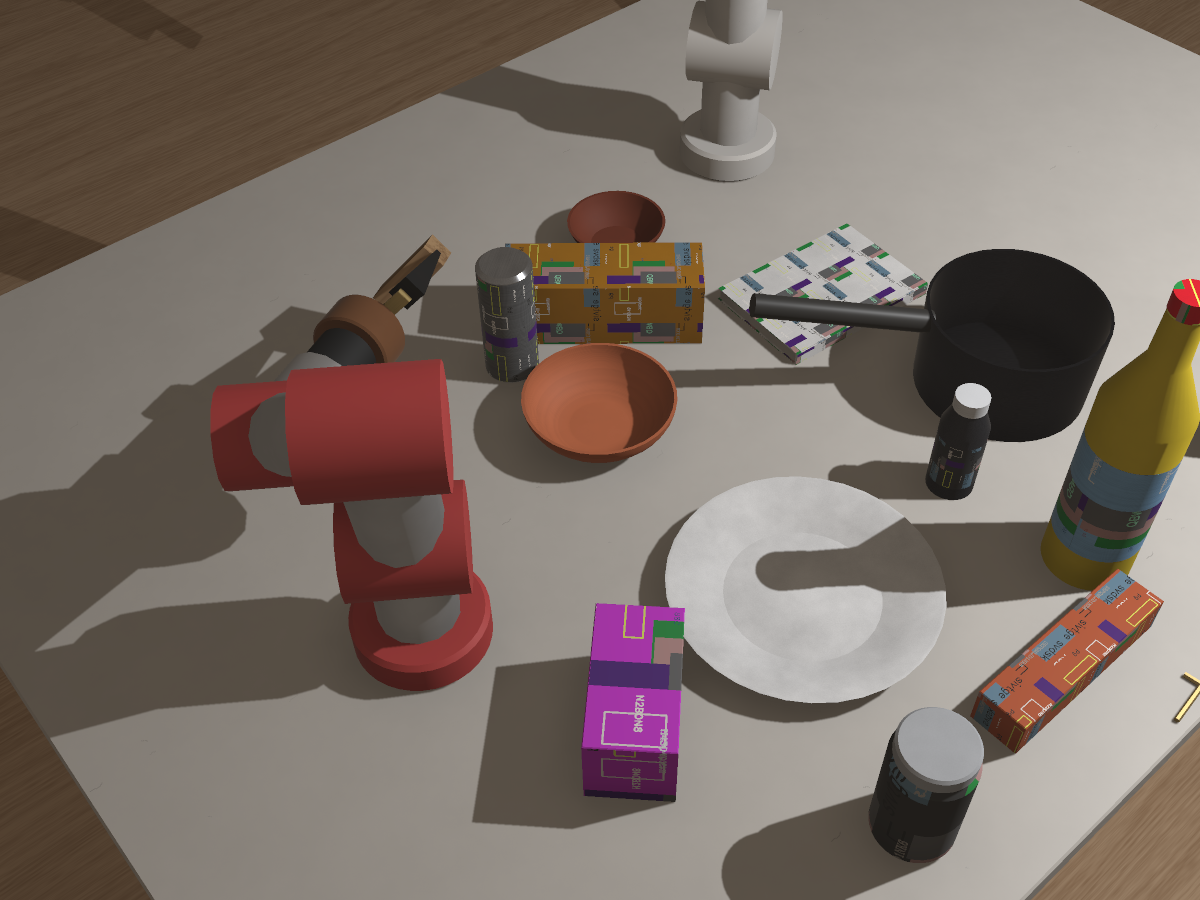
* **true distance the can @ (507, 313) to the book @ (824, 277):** 35.7 centimetres
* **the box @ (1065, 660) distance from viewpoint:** 103.7 centimetres
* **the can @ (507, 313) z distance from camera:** 123.2 centimetres
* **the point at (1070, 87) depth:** 163.6 centimetres
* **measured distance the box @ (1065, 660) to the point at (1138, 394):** 21.6 centimetres
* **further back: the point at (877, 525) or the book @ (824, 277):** The book @ (824, 277)
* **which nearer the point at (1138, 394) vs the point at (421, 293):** The point at (1138, 394)
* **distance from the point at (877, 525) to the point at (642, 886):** 38.4 centimetres
